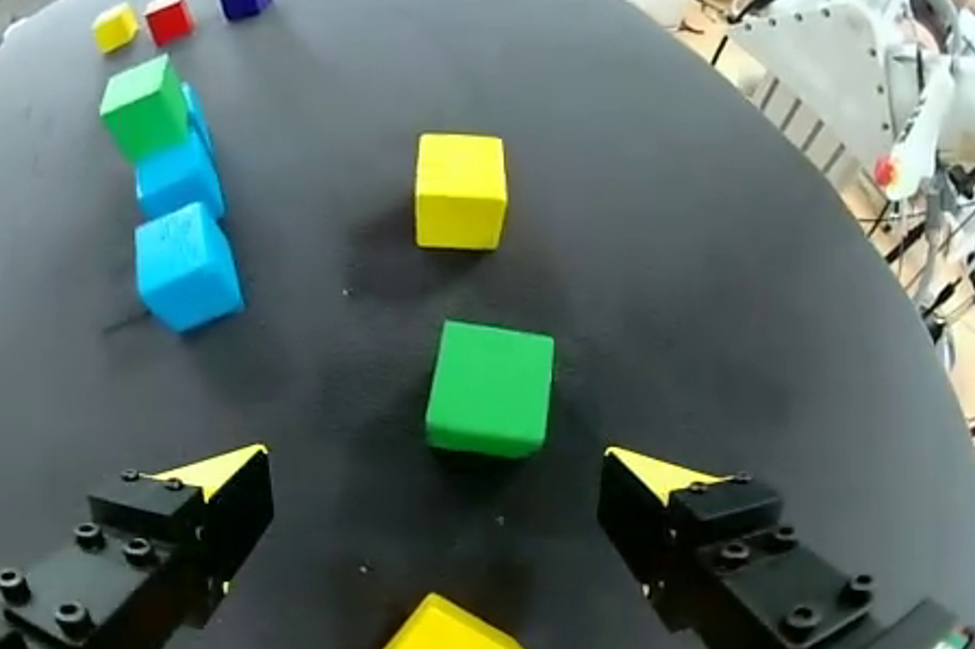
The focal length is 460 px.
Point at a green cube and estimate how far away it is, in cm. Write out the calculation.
Location: (491, 387)
Endpoints: (432, 383), (550, 400)
Apparent span = √((550 − 432)² + (400 − 383)²) = 119 px
Actual span ≈ 3.1 cm
Distance from the camera = focal length × actual span ÷ apparent span = 460 × 3.1 ÷ 119 = 12.0 cm
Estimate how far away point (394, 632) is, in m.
0.10
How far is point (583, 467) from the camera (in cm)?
13.1
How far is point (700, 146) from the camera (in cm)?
20.9
